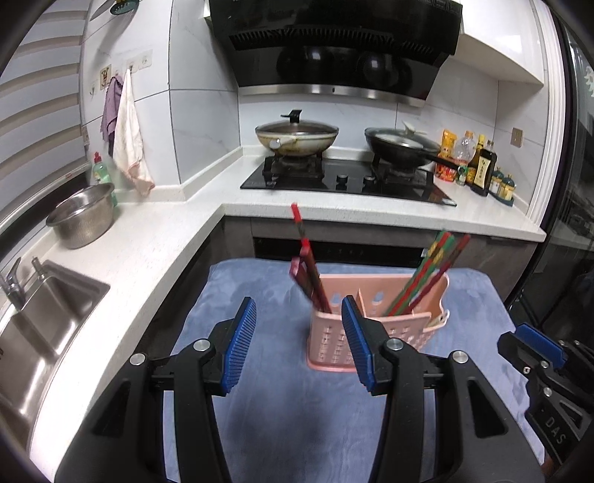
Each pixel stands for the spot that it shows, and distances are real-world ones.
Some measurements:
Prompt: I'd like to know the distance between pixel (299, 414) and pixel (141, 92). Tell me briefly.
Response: About 86.5 cm apart.

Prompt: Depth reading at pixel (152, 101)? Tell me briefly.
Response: That's 48.1 cm.

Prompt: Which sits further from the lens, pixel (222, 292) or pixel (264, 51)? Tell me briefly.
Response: Pixel (264, 51) is more distant.

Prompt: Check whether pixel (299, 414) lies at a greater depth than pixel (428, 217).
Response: No.

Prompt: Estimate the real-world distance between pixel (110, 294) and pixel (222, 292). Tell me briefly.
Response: It's about 24.0 cm.

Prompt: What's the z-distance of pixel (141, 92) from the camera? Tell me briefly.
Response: I'd estimate 46.0 cm.

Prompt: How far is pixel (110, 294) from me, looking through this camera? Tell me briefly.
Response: 32.4 cm from the camera.

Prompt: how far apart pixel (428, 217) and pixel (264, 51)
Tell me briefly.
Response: Looks like 89.3 cm.

